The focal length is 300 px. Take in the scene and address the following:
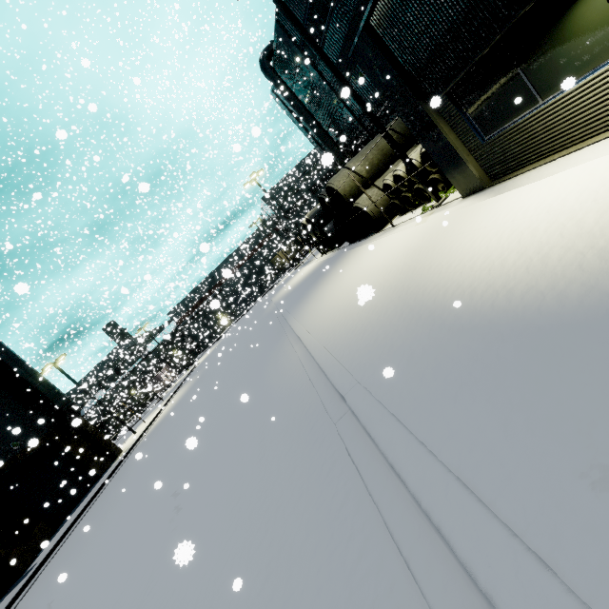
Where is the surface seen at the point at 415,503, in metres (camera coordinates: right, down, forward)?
(0.99, 1.78, 2.72)

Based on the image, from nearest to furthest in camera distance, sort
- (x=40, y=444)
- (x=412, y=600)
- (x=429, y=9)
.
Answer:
1. (x=412, y=600)
2. (x=429, y=9)
3. (x=40, y=444)

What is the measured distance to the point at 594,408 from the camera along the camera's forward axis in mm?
2074

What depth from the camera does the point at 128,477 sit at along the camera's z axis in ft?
50.2

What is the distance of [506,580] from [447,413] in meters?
1.40

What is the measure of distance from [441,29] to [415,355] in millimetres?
6776

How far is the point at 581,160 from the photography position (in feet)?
17.7

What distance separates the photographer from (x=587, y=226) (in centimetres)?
361

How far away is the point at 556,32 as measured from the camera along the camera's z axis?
16.6 ft

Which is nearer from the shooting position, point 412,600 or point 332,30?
point 412,600

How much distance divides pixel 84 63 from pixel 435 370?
7427 millimetres

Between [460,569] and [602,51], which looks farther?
[602,51]

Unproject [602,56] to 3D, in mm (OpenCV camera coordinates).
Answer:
(4742, -3940, 4840)

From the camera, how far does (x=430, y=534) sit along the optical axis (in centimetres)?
242

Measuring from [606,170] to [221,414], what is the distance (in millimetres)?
11603

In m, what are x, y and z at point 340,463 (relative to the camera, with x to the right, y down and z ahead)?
(0.47, 2.12, 4.05)

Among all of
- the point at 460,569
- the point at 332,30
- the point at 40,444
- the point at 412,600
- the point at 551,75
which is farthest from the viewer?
the point at 40,444

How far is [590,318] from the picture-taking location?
8.66ft

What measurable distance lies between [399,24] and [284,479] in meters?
9.55

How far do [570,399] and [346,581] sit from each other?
244cm

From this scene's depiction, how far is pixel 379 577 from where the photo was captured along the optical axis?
2.56 m

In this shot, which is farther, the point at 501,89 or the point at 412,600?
the point at 501,89

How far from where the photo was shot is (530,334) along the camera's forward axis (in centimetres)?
299
